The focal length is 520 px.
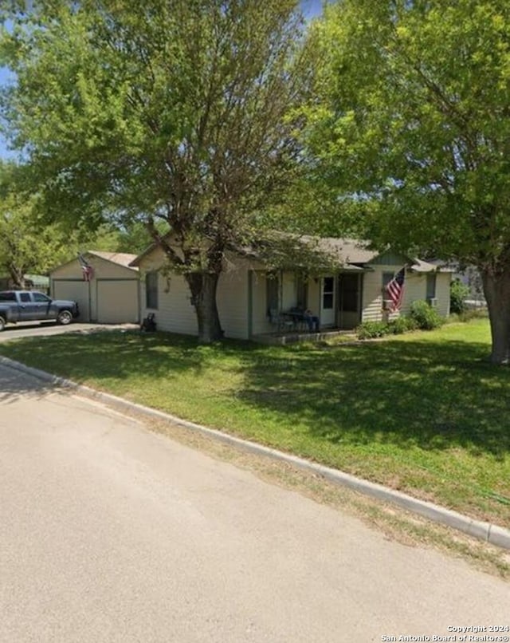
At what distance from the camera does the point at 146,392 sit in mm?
9023

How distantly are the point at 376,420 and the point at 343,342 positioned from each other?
371 inches

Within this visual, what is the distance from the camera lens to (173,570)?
142 inches

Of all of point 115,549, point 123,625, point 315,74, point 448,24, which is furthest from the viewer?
point 315,74

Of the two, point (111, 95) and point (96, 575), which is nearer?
point (96, 575)

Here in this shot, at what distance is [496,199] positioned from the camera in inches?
318

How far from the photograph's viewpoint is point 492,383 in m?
9.44

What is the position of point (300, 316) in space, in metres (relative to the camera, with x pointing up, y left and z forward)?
(0.18, -1.52, 17.52)

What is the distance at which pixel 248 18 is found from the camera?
11875 mm

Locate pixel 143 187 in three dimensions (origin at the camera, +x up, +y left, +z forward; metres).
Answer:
(2.92, 2.44, 11.27)

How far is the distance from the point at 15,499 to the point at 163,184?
9025 millimetres

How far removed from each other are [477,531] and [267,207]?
1144cm

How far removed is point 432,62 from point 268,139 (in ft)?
19.9

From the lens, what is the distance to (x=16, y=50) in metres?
11.1

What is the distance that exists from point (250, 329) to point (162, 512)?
485 inches

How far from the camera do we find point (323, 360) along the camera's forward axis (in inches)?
491

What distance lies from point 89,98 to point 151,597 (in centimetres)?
915

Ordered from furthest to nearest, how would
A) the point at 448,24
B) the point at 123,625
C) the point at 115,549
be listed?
the point at 448,24 → the point at 115,549 → the point at 123,625

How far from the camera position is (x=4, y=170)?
471 inches

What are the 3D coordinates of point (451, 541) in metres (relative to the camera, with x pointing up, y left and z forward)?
(-1.74, -1.56, 4.11)

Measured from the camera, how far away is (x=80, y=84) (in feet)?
32.0

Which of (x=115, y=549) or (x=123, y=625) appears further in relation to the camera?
(x=115, y=549)

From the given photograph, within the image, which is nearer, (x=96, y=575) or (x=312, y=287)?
(x=96, y=575)
